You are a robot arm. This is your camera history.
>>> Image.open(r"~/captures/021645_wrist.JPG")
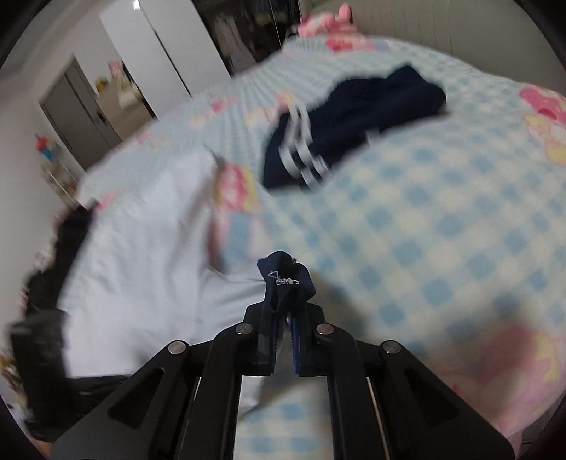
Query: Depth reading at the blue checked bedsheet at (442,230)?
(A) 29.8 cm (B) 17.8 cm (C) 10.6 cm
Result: C
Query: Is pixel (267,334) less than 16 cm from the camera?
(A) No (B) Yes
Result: B
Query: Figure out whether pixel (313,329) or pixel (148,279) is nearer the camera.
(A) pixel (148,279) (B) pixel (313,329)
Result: B
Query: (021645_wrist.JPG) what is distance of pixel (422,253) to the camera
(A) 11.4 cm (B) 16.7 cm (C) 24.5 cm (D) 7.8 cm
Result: A
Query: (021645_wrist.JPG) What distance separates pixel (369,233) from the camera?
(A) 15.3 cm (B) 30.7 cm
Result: A
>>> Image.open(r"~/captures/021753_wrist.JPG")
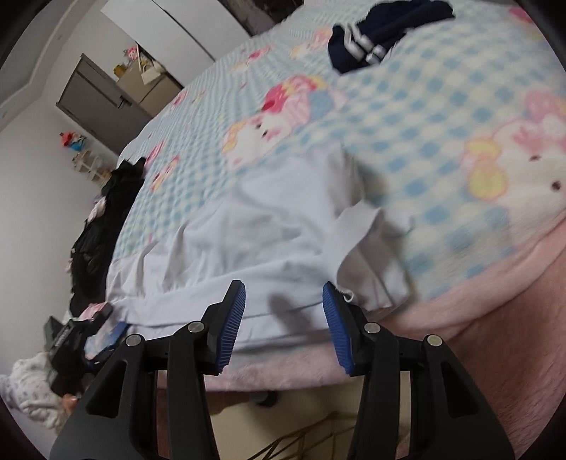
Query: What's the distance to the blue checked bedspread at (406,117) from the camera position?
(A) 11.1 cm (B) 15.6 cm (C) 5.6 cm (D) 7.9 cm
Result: B
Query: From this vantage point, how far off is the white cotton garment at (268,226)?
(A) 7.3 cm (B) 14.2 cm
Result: B
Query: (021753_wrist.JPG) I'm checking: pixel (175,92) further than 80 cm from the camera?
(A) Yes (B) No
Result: A
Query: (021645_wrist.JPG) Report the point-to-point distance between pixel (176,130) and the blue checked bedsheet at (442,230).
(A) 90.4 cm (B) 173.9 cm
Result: A
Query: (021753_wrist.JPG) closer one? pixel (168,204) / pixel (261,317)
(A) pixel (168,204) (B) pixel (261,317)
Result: B
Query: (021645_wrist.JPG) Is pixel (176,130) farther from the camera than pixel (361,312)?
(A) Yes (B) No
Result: A
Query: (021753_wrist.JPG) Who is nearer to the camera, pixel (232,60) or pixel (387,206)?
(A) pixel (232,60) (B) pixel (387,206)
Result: B
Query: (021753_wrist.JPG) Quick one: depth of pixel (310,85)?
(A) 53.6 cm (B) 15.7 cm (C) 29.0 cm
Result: C
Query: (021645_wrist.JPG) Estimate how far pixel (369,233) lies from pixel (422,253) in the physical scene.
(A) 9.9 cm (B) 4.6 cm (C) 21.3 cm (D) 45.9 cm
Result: B
